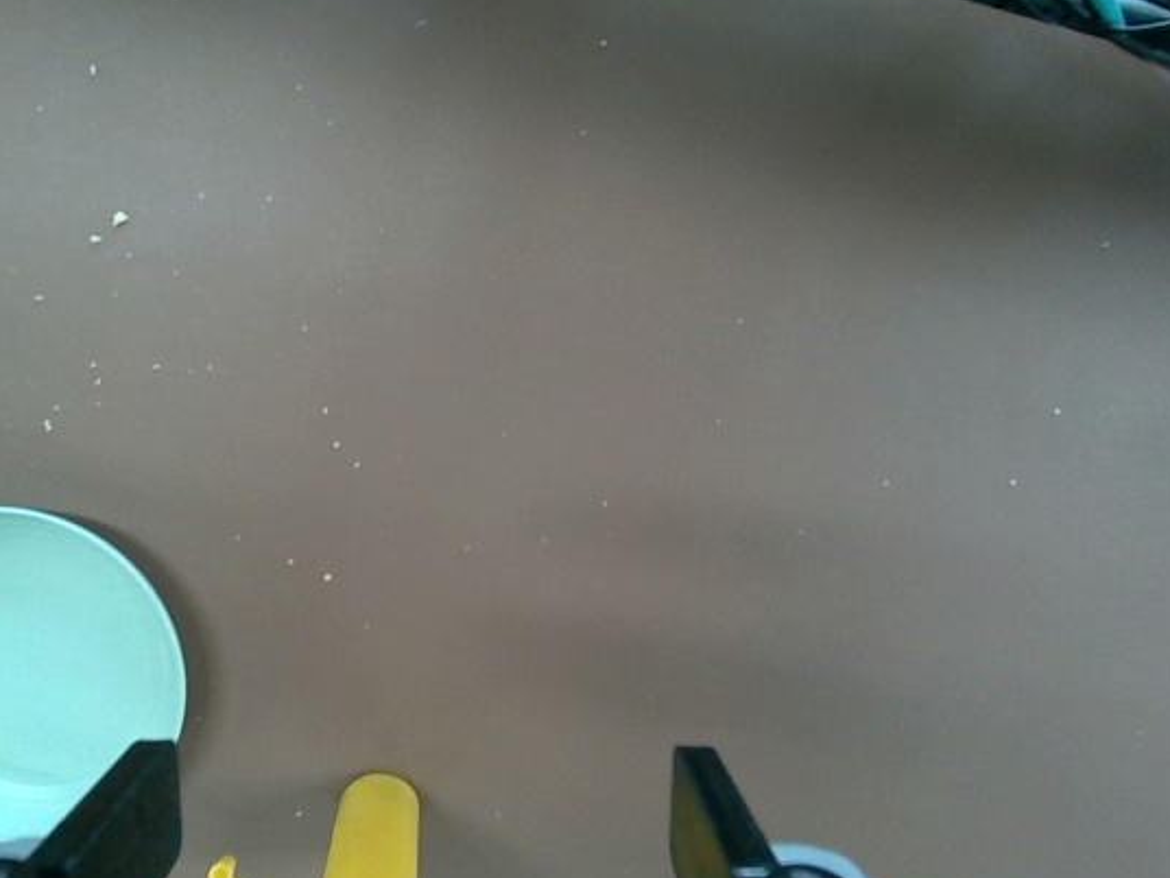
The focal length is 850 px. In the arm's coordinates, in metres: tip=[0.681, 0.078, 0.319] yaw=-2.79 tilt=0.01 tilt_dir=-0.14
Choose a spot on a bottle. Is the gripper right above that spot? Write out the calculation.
Bottle: pixel (369, 876)
Where the gripper would land: (472, 501)
Error right in the picture ~ -0.052 m
Error up in the picture ~ -0.170 m
Picture right, in the arm's axes = (cos(yaw), sin(yaw)) = (cos(-2.79), sin(-2.79)) = (-0.939, -0.344)
Picture up, in the arm's axes = (-sin(yaw), cos(yaw)) = (0.344, -0.939)
Move = error right * picture right + error up * picture up = -0.052 * (-0.939, -0.344) + (-0.170) * (0.344, -0.939) = (-0.010, 0.178) m
Target = tip + move = (0.681, 0.078) + (-0.010, 0.178) = (0.671, 0.256) m
Distance to move = sqrt((-0.010)**2 + 0.178**2) = 0.178 m
Lined up (within 0.02 m)? 0.178 >= 0.02, so no
